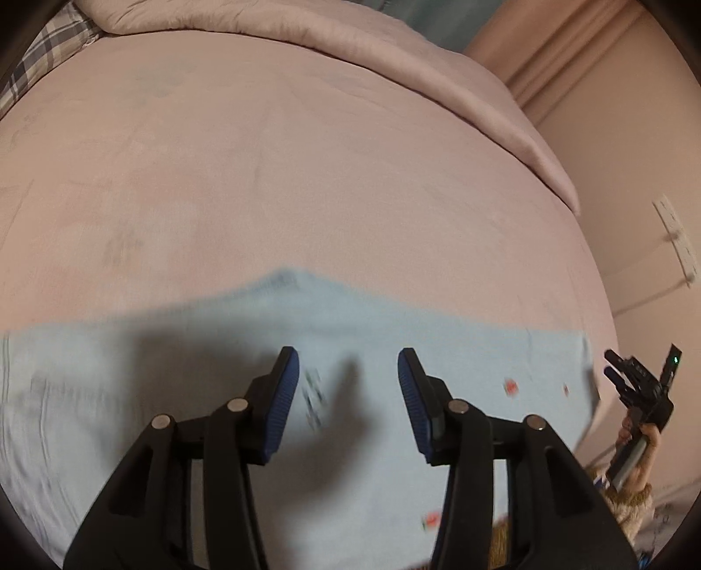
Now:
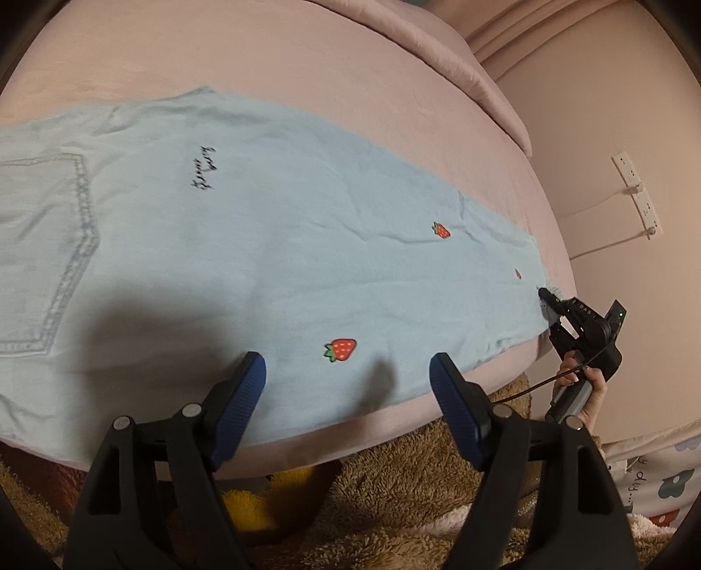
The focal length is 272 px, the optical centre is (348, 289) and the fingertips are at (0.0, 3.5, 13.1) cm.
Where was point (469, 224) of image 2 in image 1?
[534, 364]
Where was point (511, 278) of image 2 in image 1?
[563, 399]
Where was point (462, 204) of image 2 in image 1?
[530, 345]
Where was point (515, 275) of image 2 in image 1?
[564, 393]
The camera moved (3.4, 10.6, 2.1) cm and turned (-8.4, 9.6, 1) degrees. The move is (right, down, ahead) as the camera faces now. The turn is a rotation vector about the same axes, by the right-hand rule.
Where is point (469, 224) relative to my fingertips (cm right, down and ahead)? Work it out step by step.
Same point in image 1: (534, 364)
Lens distortion: too large to triangulate
Estimated depth ≈ 25.1 cm
Right of the camera ≈ 12.4 cm
Down from the camera ≈ -6.7 cm
Offset = (right, down, depth) - fingertips = (12.4, -6.7, 25.1) - (0.0, 3.5, 13.1) = (12.4, -10.2, 12.0) cm
Between the fingers? no
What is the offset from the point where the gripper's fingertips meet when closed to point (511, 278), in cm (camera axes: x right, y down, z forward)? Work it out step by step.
Same point in image 1: (563, 399)
Lens distortion: too large to triangulate
Estimated depth ≈ 27.5 cm
Right of the camera ≈ 19.1 cm
Down from the camera ≈ -1.4 cm
Offset = (right, down, depth) - fingertips = (19.1, -1.4, 27.5) - (0.0, 3.5, 13.1) = (19.1, -4.9, 14.4) cm
Between the fingers? no
